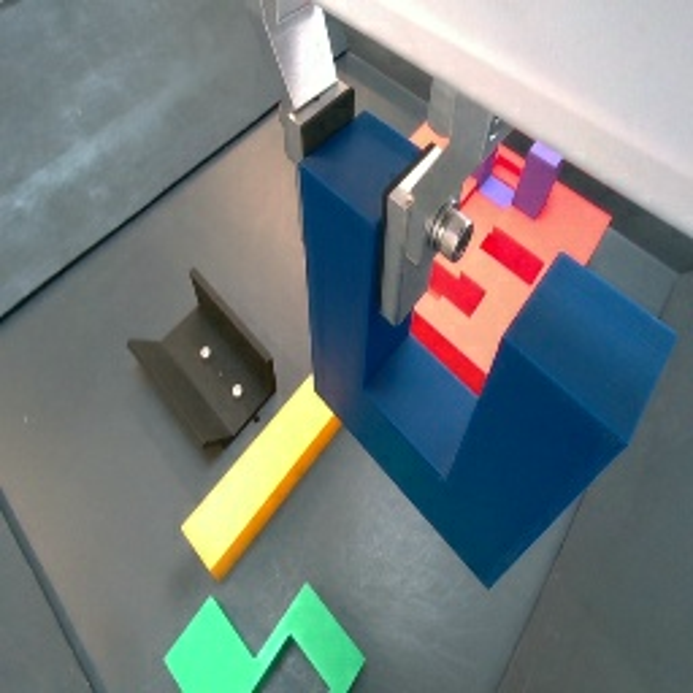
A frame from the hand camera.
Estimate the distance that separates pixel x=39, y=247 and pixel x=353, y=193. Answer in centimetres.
49.4 centimetres.
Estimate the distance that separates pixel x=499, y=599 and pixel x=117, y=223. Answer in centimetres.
51.6 centimetres.
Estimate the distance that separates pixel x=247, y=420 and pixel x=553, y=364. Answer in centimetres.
35.0 centimetres.
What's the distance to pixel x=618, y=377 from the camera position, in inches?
3.7 inches.
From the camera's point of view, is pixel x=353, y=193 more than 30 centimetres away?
No.
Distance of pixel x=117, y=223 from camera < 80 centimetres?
Yes.
